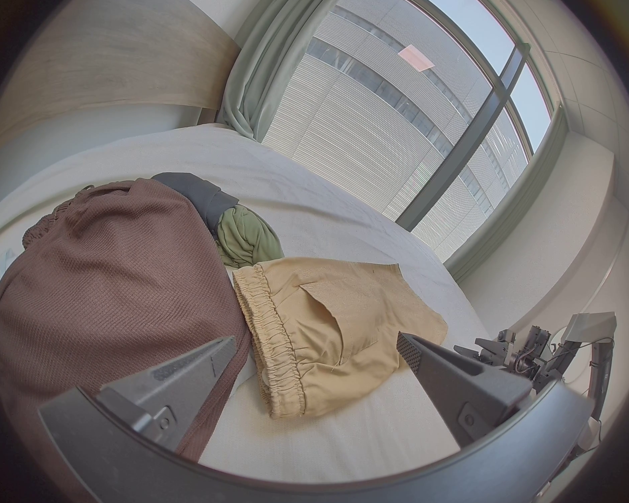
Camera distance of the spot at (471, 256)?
1.418 m.
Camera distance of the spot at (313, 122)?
0.967 m.
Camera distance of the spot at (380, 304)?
0.282 m.
